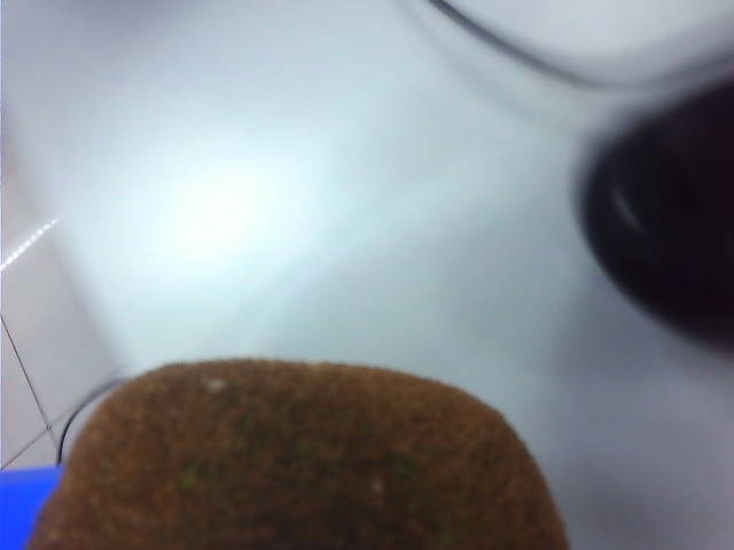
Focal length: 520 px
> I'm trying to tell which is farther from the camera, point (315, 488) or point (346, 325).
Point (346, 325) is more distant.
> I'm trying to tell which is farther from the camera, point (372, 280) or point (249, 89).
Point (249, 89) is more distant.
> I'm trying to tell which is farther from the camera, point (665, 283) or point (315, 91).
Point (315, 91) is more distant.
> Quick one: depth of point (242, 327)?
The depth is 150 millimetres.
